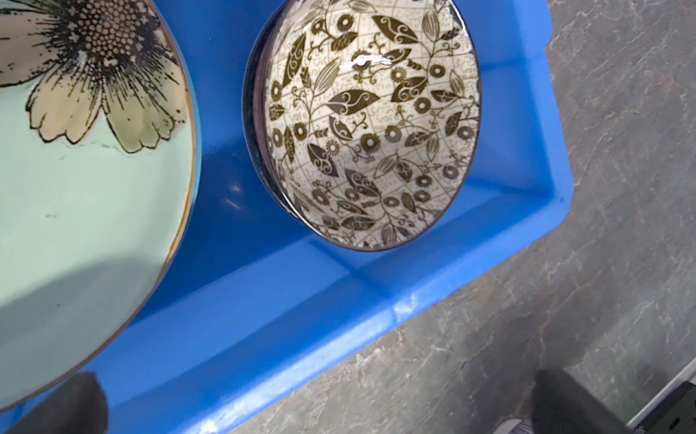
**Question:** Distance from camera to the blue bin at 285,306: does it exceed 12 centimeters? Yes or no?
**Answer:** Yes

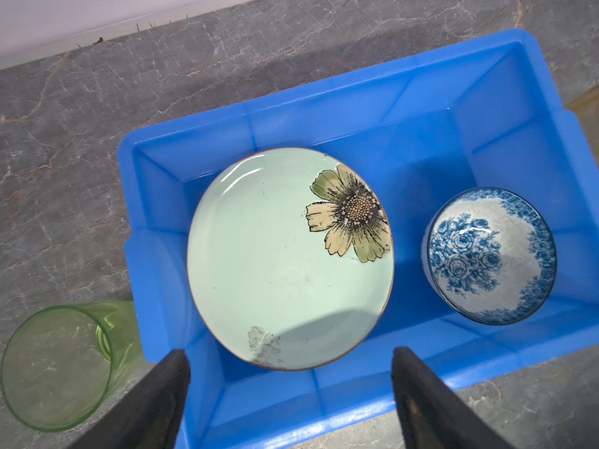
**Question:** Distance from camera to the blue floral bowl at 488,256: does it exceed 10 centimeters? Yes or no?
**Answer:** Yes

